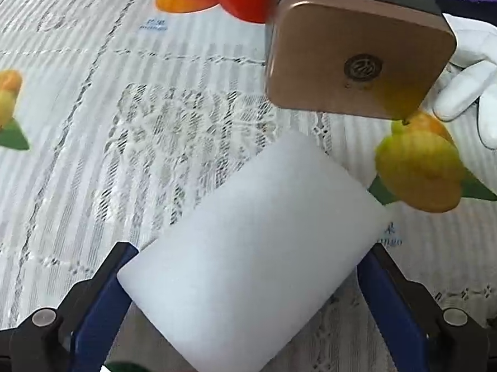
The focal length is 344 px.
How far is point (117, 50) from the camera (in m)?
0.180
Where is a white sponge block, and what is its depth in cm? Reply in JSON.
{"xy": [255, 261], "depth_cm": 9.4}
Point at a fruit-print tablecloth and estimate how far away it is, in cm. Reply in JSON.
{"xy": [31, 83], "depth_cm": 16.4}
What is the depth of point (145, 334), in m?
0.108
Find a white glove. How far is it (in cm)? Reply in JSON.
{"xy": [489, 83], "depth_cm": 17.2}
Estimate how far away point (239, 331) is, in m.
0.085
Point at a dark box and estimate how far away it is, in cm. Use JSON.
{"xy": [355, 16], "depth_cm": 12.0}
